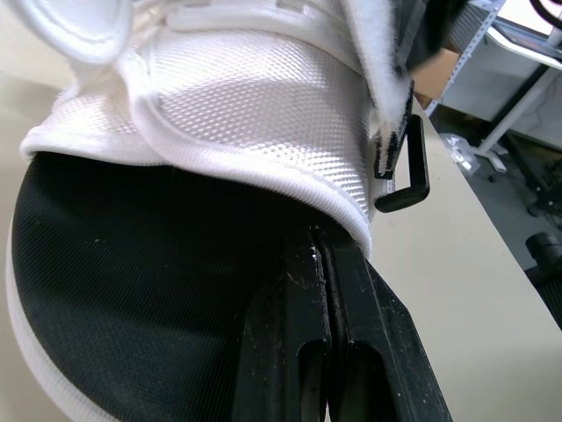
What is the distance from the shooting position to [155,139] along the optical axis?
0.076 metres

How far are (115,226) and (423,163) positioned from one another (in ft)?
0.308

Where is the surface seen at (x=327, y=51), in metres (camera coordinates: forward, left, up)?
(0.095, -0.013, 0.045)

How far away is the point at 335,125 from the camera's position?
0.086 meters

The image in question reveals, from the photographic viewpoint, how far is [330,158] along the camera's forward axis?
0.263 ft

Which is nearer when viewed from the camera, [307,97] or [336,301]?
[336,301]

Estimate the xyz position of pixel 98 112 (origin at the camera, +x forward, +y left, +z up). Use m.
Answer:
(0.092, 0.049, 0.028)

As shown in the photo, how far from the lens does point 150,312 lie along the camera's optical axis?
3.29 inches

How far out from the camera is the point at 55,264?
0.085 metres

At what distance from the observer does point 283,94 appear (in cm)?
8.4

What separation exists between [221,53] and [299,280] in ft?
0.200

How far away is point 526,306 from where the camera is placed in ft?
0.646

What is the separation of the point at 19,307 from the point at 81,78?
0.210ft

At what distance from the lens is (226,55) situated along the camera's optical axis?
8.7 cm

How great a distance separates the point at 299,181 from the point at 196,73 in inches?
1.50

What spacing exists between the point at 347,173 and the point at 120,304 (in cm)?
6.3

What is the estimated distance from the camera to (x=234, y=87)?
8.3 cm

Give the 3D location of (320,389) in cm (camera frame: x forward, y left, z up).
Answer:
(6.0, -0.7, -3.1)

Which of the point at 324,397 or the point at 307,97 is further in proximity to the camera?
the point at 307,97

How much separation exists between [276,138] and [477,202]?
0.234 m
